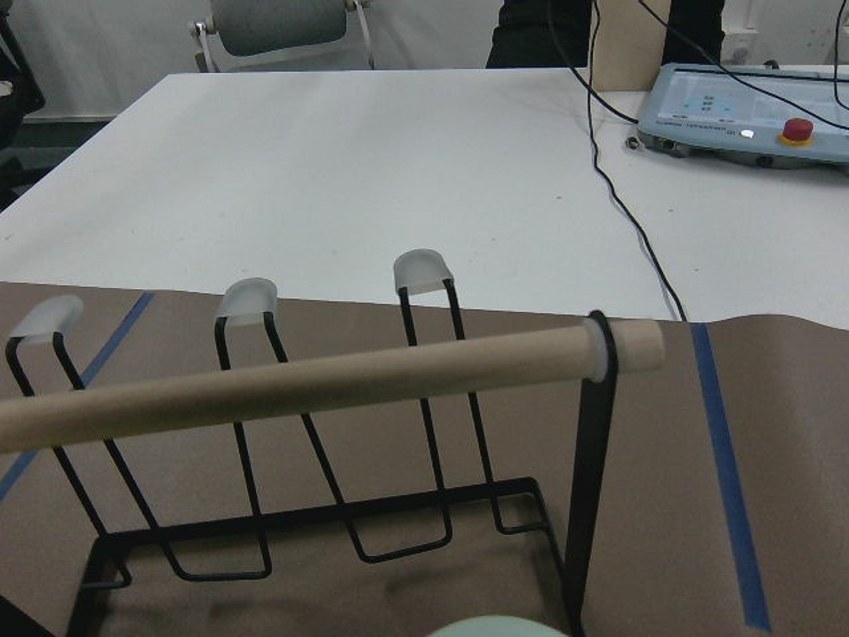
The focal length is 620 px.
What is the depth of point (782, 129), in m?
0.723
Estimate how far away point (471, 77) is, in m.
1.003
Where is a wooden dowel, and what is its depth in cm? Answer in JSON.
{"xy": [333, 385], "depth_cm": 15.8}
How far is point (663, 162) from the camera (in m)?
0.755
